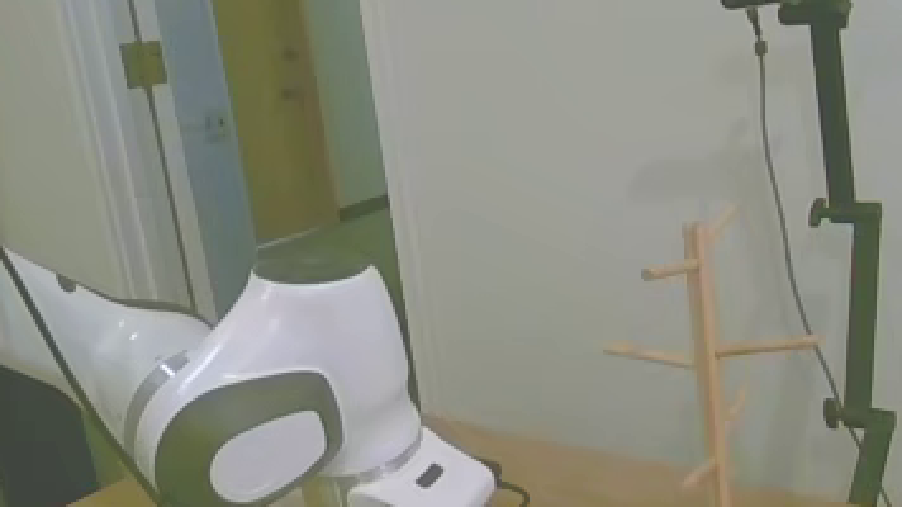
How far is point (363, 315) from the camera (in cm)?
58.4
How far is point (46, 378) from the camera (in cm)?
60.1
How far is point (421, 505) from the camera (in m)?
0.607
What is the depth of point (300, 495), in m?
0.691
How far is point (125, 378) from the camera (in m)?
0.588
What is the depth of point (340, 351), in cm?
58.0
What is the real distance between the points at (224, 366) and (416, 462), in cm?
14.9
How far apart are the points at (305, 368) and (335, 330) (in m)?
0.028
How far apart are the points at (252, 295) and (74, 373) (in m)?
0.129
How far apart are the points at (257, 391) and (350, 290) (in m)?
0.080
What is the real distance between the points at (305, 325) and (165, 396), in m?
0.086
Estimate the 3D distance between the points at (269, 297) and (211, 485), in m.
0.109
